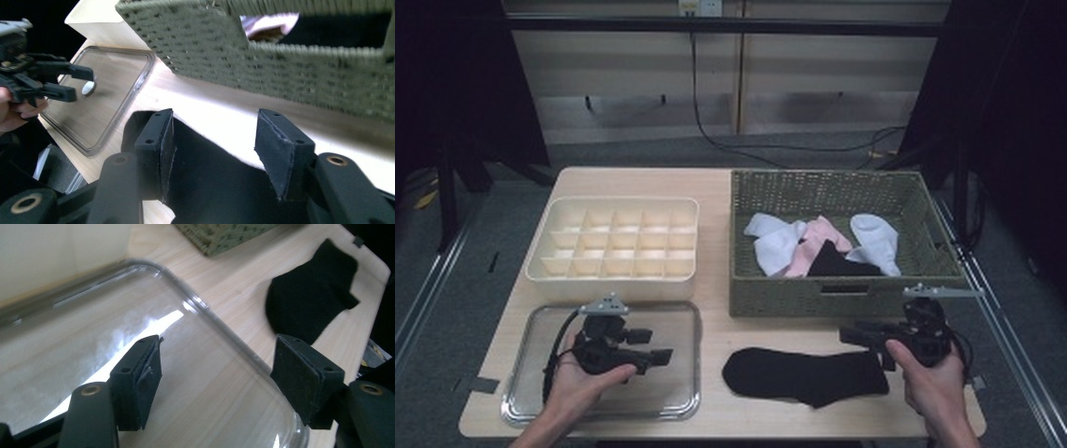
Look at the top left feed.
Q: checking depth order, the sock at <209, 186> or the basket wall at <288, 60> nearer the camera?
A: the basket wall
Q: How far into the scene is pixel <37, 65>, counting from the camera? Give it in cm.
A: 32.3 cm
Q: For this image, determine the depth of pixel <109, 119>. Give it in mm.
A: 331 mm
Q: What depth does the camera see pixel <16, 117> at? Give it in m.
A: 0.344 m
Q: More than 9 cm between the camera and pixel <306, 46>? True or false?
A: true
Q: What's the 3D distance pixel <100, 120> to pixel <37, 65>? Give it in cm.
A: 13.0 cm
